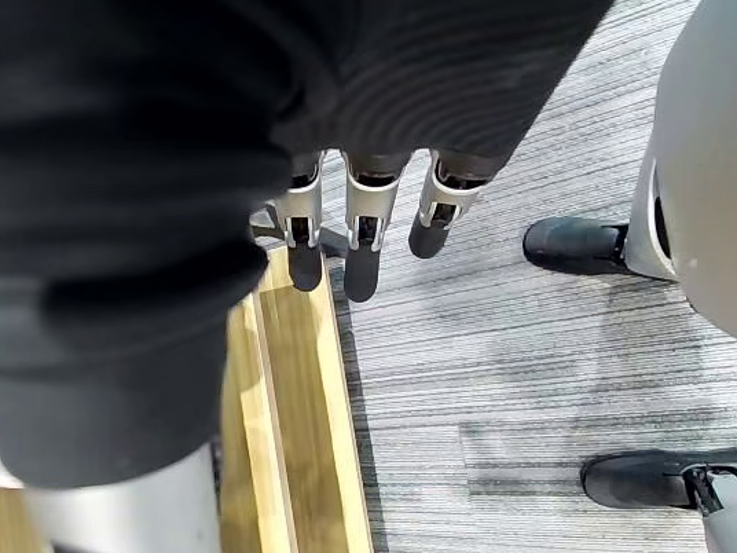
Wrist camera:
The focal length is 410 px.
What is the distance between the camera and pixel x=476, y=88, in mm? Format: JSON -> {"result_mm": 72}
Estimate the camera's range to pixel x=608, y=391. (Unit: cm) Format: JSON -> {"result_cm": 52.1}
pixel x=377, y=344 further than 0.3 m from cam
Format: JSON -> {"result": true}
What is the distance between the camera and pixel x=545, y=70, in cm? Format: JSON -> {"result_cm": 7.2}
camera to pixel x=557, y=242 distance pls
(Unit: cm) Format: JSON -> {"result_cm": 52.9}
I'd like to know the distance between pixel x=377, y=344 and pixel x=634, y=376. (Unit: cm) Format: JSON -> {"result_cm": 32.5}
